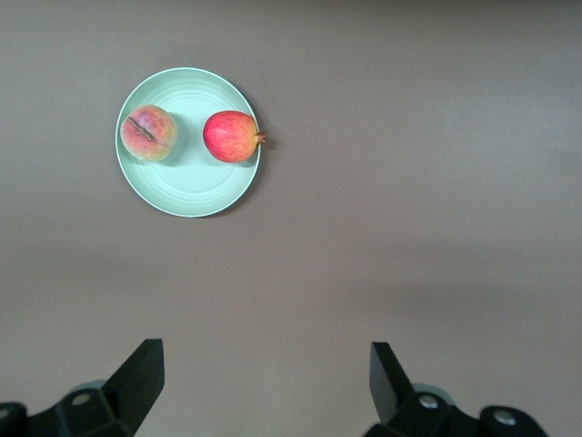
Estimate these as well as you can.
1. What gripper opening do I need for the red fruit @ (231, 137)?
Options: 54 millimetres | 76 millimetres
76 millimetres
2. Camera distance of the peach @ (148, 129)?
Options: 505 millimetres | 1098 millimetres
505 millimetres
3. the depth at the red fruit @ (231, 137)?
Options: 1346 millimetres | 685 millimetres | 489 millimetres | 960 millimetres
489 millimetres
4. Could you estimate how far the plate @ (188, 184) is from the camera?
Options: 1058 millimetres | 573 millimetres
573 millimetres
